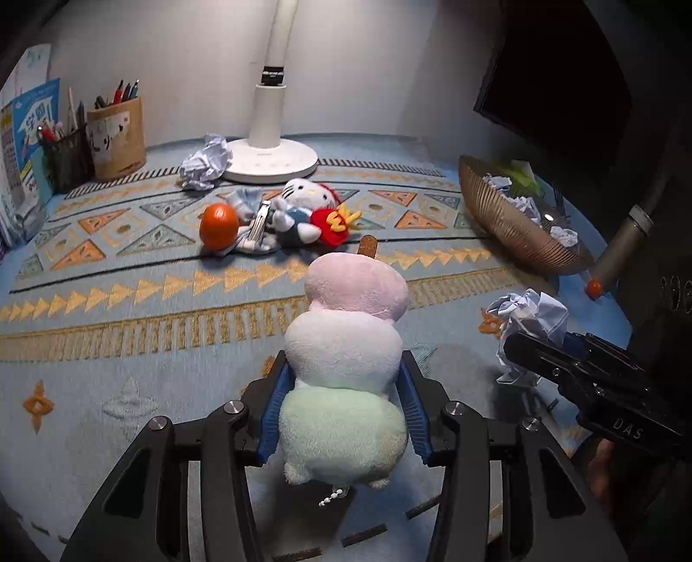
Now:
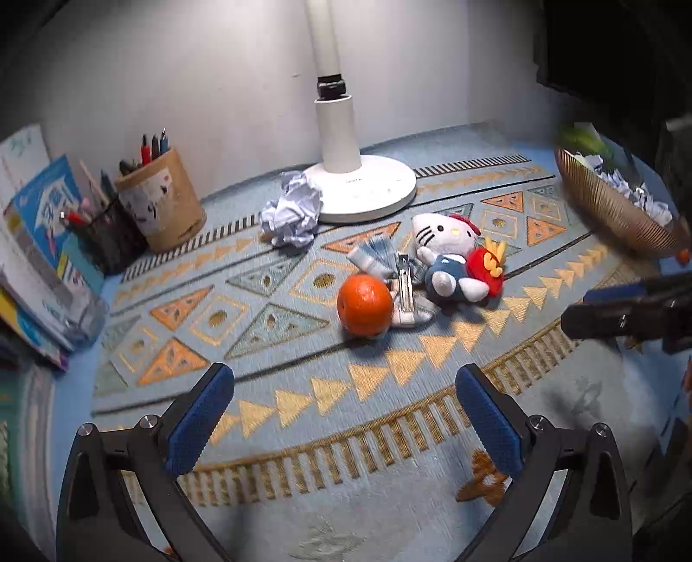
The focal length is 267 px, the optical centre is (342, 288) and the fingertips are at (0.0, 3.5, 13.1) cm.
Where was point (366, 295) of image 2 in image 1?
[217, 216]
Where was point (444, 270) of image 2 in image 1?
[287, 213]
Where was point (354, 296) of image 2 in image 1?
[208, 216]
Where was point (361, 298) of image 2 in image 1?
[213, 217]
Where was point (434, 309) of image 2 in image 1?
[274, 245]
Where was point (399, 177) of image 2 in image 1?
[303, 158]
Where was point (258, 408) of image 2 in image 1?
[124, 289]
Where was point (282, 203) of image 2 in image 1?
[197, 154]
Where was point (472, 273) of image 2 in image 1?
[312, 221]
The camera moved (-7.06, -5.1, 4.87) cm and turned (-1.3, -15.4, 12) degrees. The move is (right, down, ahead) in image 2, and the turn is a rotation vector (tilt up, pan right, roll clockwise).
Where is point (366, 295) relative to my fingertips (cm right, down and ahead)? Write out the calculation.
Same point in image 1: (217, 216)
Lens distortion: too large to triangulate
Depth ≈ 15.7 cm
Right of the camera = (x - centre x) * depth / focal length = (366 - 342) * 15.7 / 267 = 1.4 cm
Down from the camera = (y - centre y) * depth / focal length = (295 - 288) * 15.7 / 267 = 0.4 cm
Offset = (right, down, depth) - fingertips = (1.4, 0.4, 15.7) - (0.0, 3.5, 13.1) = (1.4, -3.1, 2.6) cm
Between the fingers? no
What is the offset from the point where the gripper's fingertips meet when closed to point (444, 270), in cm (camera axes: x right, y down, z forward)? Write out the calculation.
Same point in image 1: (287, 213)
Lens distortion: too large to triangulate
Depth ≈ 17.7 cm
Right of the camera ≈ 7.1 cm
Down from the camera ≈ -1.3 cm
Offset = (right, down, depth) - fingertips = (7.1, -1.3, 17.7) - (0.0, 3.5, 13.1) = (7.1, -4.8, 4.6) cm
Between the fingers? no
